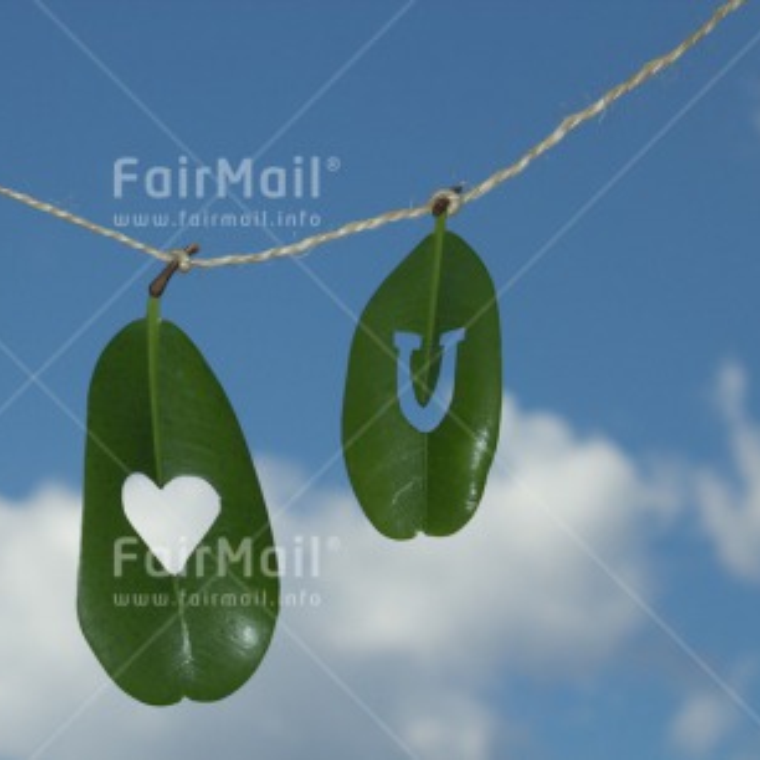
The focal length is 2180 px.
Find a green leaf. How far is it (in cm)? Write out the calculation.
Position in the image: (227, 562)
Opposite edges: (152, 299), (192, 696)
Size in the image = √((192 − 152)² + (696 − 299)²) = 399 px
Real size ≈ 9.7 cm
Depth = focal length × real size / size in the image = 2180 × 9.7 / 399 = 53.0 cm
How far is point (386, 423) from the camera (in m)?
0.535
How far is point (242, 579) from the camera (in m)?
0.525
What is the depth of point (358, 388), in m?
0.540
